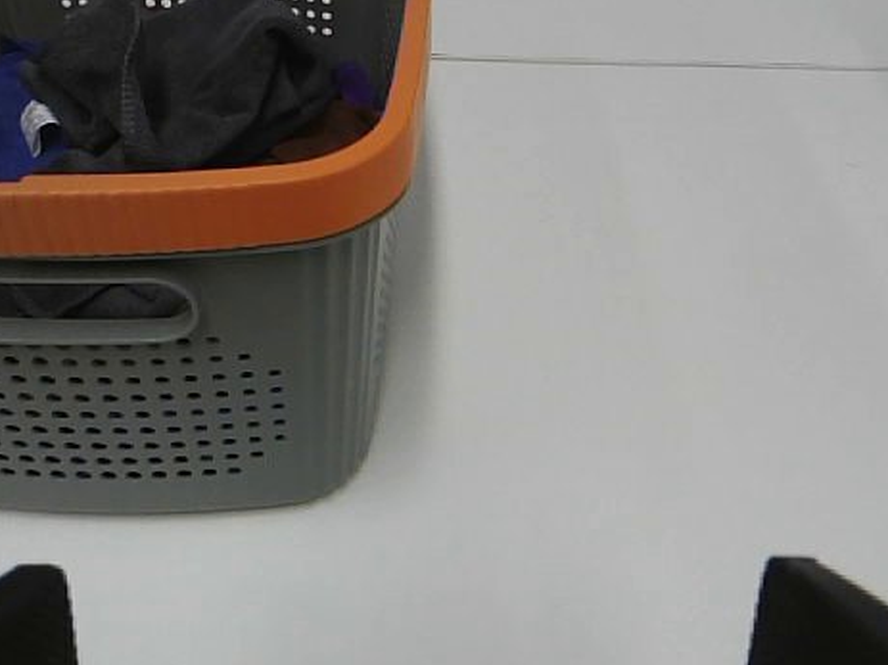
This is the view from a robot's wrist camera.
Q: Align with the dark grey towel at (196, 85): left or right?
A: left
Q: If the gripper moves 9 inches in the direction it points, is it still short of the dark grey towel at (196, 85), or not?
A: Yes.
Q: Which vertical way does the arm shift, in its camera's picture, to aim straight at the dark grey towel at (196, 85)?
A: up
